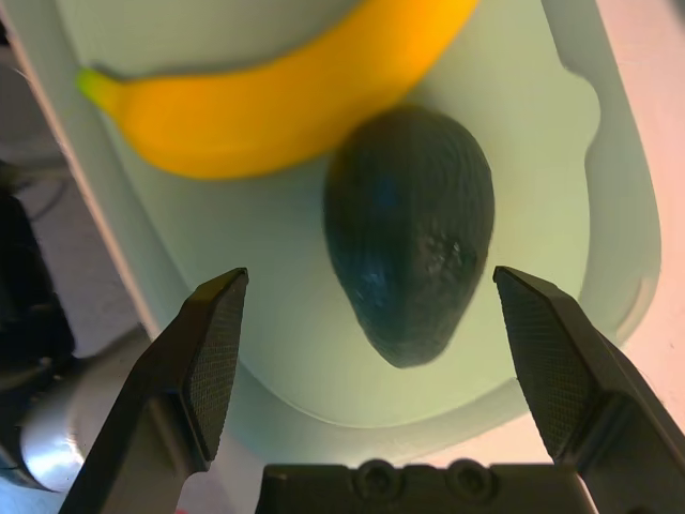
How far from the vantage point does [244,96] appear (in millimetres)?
156

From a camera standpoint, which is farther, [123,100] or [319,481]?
[123,100]

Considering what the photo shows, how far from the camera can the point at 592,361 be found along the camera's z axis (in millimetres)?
79

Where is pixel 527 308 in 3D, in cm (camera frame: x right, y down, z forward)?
(4.8, 1.3, 10.5)

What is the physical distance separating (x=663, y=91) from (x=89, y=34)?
0.238m

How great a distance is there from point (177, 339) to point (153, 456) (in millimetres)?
24

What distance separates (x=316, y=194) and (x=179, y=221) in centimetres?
5.9

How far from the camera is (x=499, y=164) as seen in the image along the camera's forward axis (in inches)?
7.03

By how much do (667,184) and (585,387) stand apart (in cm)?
15.3

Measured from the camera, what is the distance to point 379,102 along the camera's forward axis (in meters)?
0.151

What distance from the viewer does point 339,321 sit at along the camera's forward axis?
0.186m

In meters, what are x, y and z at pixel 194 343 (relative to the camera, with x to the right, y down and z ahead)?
(-0.031, 0.019, 0.091)

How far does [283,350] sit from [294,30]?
134mm

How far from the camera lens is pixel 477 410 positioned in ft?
0.636

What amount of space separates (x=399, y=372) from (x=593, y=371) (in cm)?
11.8

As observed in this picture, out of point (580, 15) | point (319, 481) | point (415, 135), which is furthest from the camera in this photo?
point (580, 15)

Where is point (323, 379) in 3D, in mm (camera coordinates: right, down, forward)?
(-6, 55, 189)

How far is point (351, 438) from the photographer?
0.193 metres

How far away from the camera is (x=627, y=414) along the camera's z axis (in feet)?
0.237

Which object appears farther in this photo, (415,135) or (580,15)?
(580,15)

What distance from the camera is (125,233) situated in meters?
0.177

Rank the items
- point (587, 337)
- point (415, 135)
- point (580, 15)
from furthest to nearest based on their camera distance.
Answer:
1. point (580, 15)
2. point (415, 135)
3. point (587, 337)

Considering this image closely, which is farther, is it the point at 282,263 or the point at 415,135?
the point at 282,263
